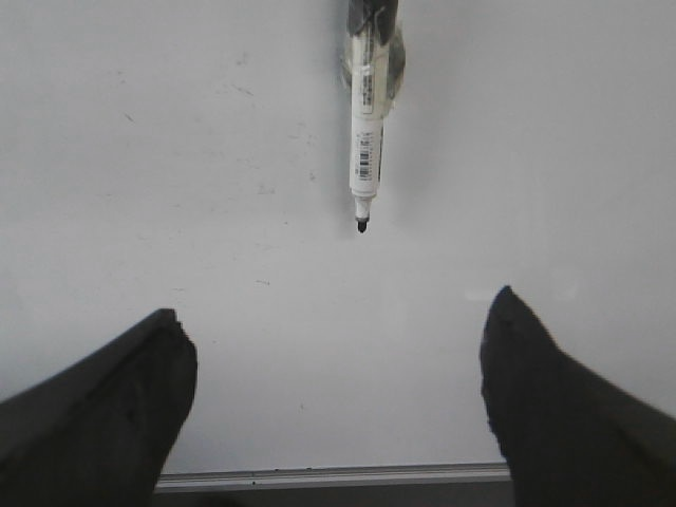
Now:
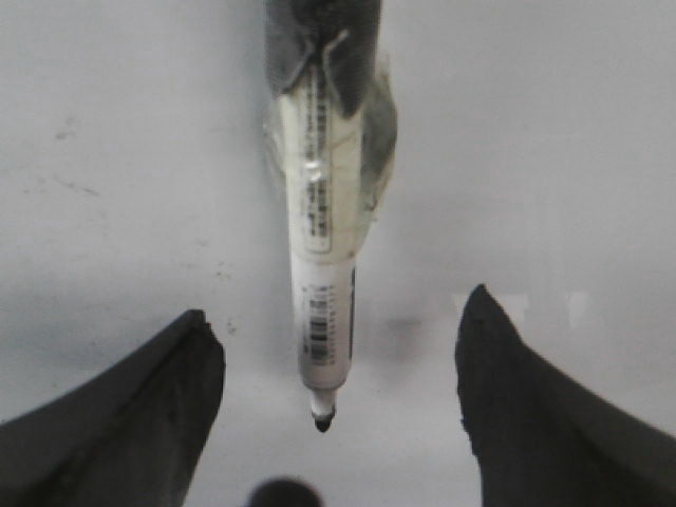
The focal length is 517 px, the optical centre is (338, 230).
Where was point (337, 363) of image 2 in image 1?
[372, 180]
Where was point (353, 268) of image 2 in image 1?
[382, 126]
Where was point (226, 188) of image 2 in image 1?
[316, 92]
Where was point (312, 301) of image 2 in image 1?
[361, 141]
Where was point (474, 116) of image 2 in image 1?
[443, 54]
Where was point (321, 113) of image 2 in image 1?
[371, 43]
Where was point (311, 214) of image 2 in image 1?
[364, 93]
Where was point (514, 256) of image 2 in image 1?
[467, 135]
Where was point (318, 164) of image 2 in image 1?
[369, 67]
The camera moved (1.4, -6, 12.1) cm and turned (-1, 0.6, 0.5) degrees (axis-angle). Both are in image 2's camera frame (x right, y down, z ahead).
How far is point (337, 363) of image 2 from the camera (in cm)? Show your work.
In image 1: (372, 180)
Lens distortion: small
Without the rotation = (372, 180) rotated by (1, -0.6, -0.5) degrees = (366, 171)
Disparity in y = 171 - 363 = -192 px
Pixels from centre = 171 - 230 = -59 px
Depth = (focal length * move down - pixels from centre * move ahead) / disparity = (517 * (-6) - (-59) * 12.1) / (-192) = (-3102 - (-713.9)) / (-192) = -2388.1 / (-192) = 12.4 cm
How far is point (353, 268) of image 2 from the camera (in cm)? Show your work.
In image 1: (382, 126)
Lens distortion: small
Without the rotation = (382, 126) rotated by (1, -0.6, -0.5) degrees = (376, 116)
Disparity in y = 116 - 268 = -152 px
Pixels from centre = 116 - 230 = -114 px
Depth = (focal length * move down - pixels from centre * move ahead) / disparity = (517 * (-6) - (-114) * 12.1) / (-152) = (-3102 - (-1379.4)) / (-152) = -1722.6 / (-152) = 11.3 cm
